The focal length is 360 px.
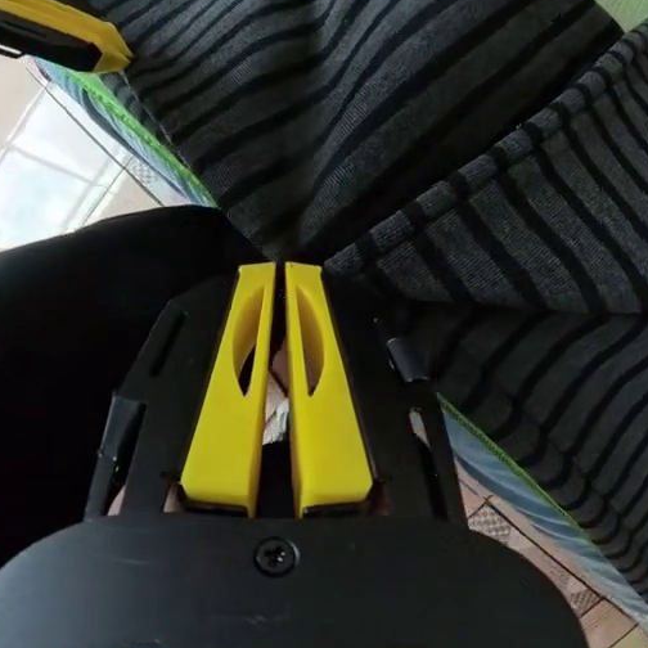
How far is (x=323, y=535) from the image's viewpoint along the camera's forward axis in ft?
0.17

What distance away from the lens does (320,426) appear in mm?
74

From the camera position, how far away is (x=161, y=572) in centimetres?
4.3

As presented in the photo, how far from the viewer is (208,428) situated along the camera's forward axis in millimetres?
69

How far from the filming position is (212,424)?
70mm

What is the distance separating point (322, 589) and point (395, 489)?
2.5 cm

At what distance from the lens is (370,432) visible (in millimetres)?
74

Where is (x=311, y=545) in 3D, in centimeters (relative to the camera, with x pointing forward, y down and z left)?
(5.0, 3.4, 0.1)

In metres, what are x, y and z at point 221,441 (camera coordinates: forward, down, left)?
(0.068, 0.023, 0.020)

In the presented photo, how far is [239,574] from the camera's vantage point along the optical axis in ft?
0.15

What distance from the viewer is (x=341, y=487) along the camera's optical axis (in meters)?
0.07

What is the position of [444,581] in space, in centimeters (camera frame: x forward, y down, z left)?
(4.8, 4.1, -2.0)

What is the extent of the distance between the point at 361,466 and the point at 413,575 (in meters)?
0.02

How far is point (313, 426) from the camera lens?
0.07 m
